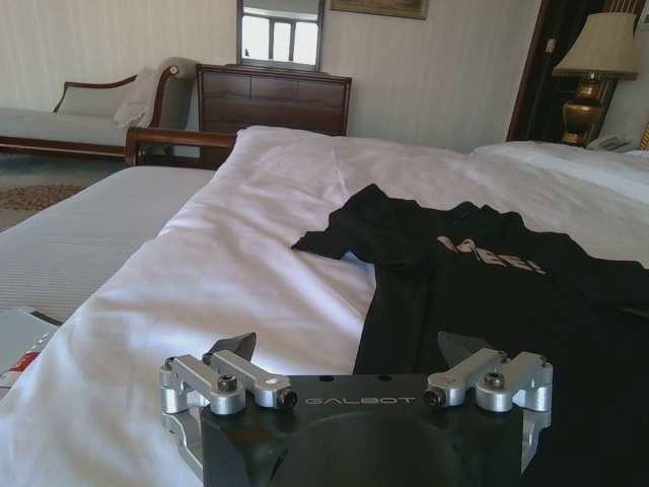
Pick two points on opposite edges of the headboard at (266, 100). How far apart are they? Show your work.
Physical size ≈ 111.5 cm
Edge pixels: (199, 98), (348, 103)
Size in pixels = √((348 - 199)² + (103 - 98)²) = 149 px
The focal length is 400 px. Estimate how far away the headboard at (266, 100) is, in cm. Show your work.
Distance = focal length · physical size / size in pixels = 400 · 111.5 / 149 = 299.3 cm
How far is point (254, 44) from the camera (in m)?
3.229
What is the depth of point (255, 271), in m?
0.463
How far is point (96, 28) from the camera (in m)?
3.132
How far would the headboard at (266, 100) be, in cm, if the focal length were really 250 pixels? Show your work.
Distance = focal length · physical size / size in pixels = 250 · 111.5 / 149 = 187.1 cm
